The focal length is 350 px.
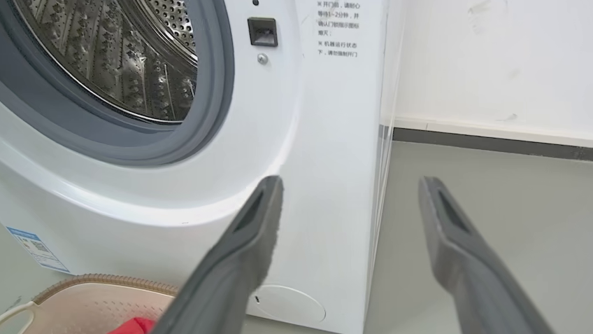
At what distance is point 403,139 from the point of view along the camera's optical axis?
978mm

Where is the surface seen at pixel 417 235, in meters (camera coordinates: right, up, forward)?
(0.260, -0.147, 0.706)

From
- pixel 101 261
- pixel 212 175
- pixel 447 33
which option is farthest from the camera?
pixel 447 33

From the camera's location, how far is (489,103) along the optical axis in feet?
2.685

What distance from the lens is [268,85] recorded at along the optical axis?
1.028 ft

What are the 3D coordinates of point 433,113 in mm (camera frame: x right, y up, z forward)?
(375, 147, 893)

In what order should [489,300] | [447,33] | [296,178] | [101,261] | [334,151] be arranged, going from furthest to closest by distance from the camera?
[447,33], [101,261], [296,178], [334,151], [489,300]

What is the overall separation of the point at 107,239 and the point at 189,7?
15.73 inches

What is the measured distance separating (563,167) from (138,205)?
97.2 centimetres

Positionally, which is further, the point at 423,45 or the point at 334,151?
the point at 423,45

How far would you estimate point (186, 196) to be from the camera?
1.476 feet

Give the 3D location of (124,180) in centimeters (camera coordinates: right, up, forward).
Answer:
(-21.8, -1.7, 46.9)

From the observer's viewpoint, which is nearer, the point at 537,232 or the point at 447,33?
the point at 537,232

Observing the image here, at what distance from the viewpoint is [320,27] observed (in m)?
0.245

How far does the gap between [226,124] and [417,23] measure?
618 millimetres

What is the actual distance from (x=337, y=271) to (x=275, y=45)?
0.925 ft

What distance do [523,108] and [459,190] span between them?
0.271 meters

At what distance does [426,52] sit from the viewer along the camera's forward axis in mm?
803

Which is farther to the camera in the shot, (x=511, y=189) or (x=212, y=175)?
(x=511, y=189)

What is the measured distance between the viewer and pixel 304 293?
48.6 cm

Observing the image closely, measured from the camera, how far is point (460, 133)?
2.929 feet

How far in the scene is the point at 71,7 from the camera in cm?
57.5

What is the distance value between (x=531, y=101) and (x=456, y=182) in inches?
10.87
